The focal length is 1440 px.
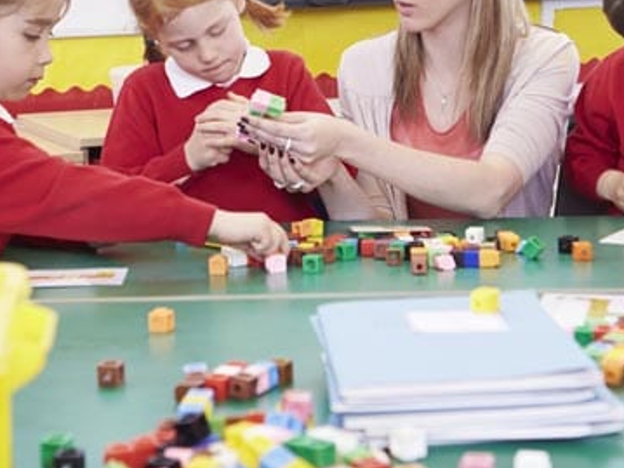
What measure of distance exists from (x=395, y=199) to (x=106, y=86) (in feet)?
5.69

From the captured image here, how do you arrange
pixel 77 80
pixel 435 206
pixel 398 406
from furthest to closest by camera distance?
pixel 77 80, pixel 435 206, pixel 398 406

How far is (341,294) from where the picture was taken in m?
1.90

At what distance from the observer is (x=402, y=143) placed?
2754mm

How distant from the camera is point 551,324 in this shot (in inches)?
56.6

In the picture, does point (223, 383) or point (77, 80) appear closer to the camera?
point (223, 383)

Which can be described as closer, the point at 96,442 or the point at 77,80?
the point at 96,442

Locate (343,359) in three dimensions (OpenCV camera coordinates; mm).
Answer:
(30, 116, 1352)

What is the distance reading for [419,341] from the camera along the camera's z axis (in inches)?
55.3

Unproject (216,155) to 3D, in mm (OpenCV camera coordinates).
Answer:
(-165, -136, 2506)

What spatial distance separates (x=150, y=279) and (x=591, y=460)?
94 centimetres

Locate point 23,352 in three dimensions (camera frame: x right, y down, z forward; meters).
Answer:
(-0.19, 0.08, 0.98)

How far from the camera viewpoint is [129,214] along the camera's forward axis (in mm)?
2129

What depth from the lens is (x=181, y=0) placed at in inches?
100

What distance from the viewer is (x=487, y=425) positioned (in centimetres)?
125

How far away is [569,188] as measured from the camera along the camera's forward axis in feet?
8.93

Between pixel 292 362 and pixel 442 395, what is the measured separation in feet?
1.00

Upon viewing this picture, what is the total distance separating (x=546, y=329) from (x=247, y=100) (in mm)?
1265

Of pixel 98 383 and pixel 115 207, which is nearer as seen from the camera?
pixel 98 383

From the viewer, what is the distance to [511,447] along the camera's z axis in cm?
126

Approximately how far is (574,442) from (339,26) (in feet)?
10.6

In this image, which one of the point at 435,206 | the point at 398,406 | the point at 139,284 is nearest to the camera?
the point at 398,406

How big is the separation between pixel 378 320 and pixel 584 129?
1.37 meters
